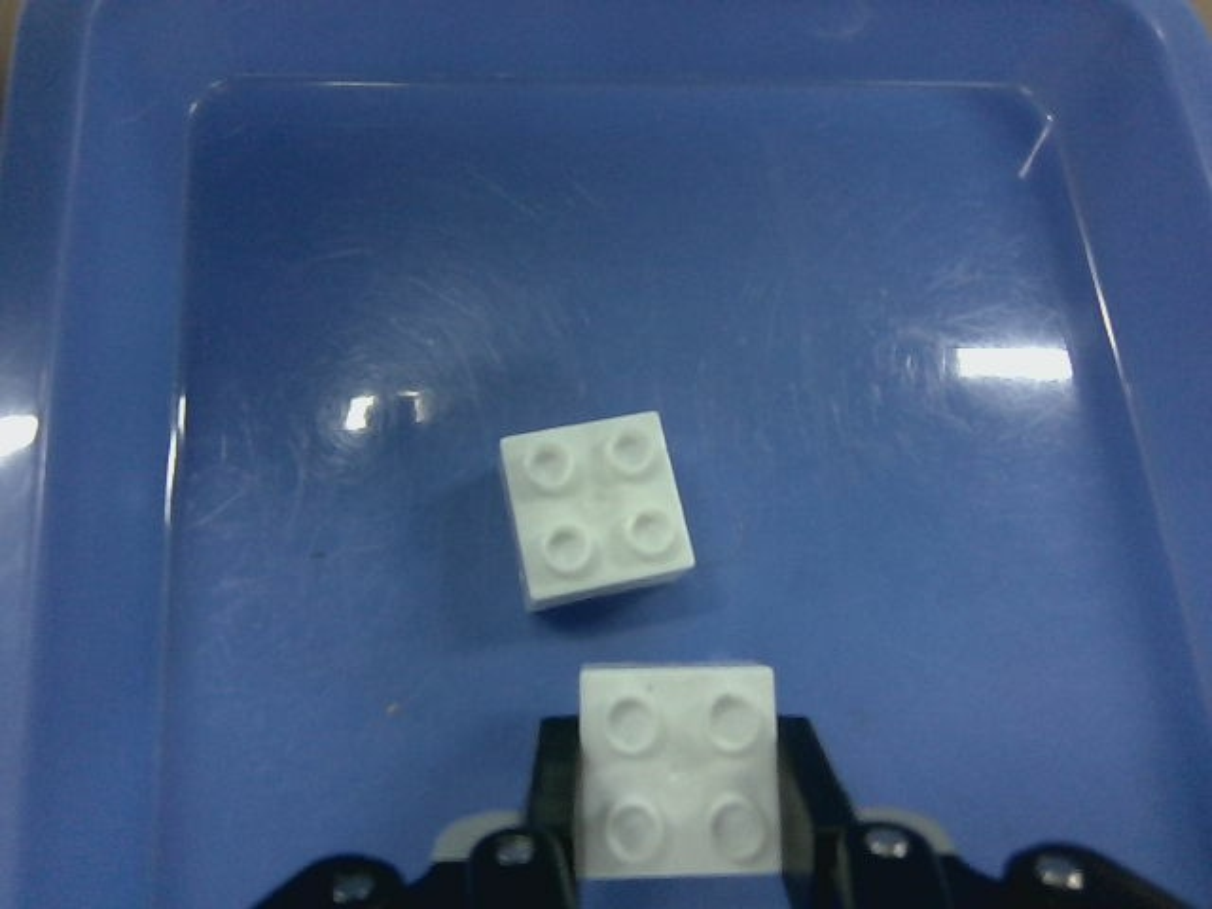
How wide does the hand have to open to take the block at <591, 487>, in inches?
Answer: 1.2 inches wide.
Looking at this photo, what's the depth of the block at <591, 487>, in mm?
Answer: Close to 169 millimetres.
